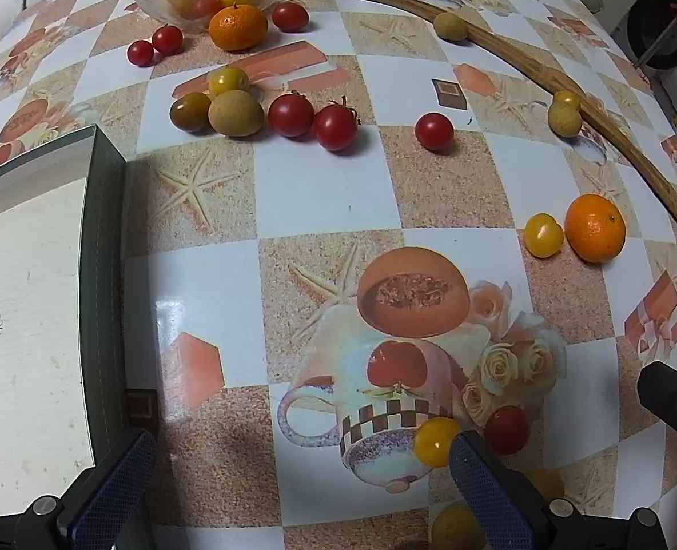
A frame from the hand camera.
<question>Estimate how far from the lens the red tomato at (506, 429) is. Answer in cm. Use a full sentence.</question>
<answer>The distance between the lens and the red tomato at (506, 429) is 12.7 centimeters.</answer>
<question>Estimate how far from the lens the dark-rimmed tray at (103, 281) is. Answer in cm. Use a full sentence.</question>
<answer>The distance between the lens and the dark-rimmed tray at (103, 281) is 12.9 centimeters.</answer>
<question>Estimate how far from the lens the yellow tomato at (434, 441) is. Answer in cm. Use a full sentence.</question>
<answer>The distance between the lens and the yellow tomato at (434, 441) is 12.5 centimeters.</answer>
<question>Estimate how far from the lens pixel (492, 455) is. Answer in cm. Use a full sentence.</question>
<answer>The distance between the lens and pixel (492, 455) is 8.4 centimeters.</answer>
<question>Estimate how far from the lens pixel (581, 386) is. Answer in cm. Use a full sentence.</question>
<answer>The distance between the lens and pixel (581, 386) is 15.2 centimeters.</answer>
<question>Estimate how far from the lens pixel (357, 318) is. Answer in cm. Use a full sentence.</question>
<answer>The distance between the lens and pixel (357, 318) is 15.0 centimeters.</answer>
